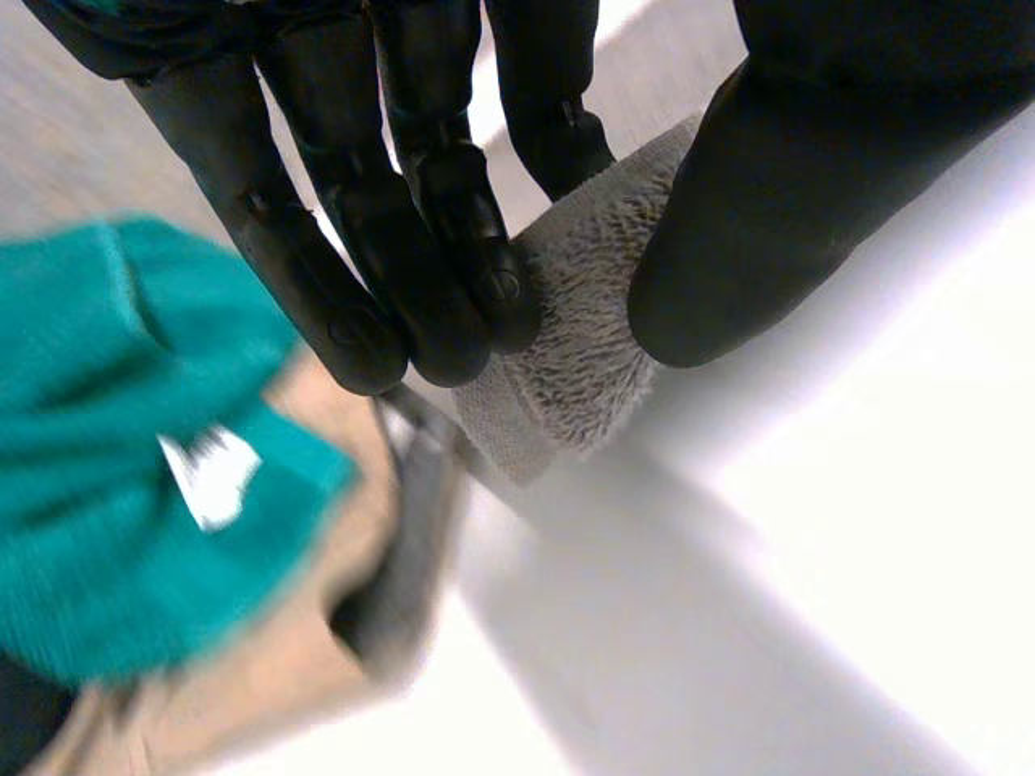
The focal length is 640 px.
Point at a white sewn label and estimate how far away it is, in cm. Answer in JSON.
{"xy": [214, 469], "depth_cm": 29.3}
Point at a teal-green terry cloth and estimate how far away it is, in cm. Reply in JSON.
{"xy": [141, 335], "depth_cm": 30.6}
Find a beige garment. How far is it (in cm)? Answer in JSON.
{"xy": [282, 670], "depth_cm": 20.3}
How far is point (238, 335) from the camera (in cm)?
34.0
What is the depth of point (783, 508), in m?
0.189
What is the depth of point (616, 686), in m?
0.184
